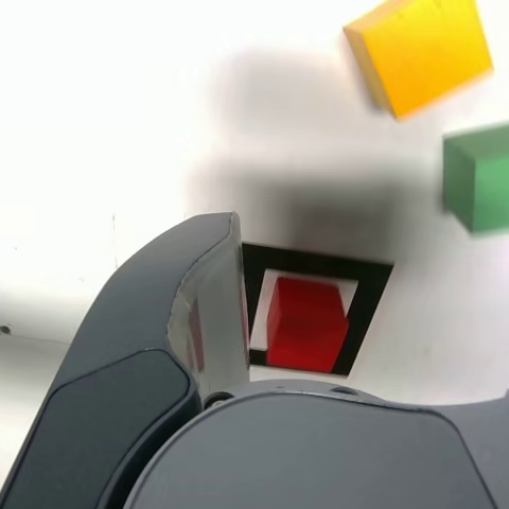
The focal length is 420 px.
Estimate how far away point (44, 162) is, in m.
0.235
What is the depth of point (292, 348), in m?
0.247
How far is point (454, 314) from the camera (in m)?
0.278
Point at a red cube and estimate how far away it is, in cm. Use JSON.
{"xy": [306, 317], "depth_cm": 23.8}
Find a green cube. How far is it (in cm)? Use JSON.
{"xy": [507, 172], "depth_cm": 18.5}
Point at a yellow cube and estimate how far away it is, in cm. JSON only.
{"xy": [418, 48], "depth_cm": 16.1}
